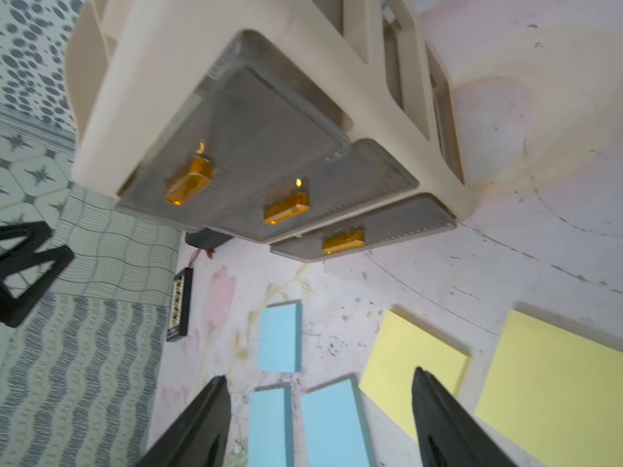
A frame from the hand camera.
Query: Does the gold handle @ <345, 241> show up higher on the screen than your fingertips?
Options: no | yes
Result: yes
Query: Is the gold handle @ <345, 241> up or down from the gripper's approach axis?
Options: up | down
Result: down
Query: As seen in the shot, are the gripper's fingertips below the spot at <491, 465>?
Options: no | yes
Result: no
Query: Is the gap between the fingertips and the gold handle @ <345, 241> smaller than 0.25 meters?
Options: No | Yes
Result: Yes
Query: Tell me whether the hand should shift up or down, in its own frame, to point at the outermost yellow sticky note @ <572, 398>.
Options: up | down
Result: down
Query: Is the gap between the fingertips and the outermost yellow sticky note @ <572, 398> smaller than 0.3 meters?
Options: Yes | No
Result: Yes
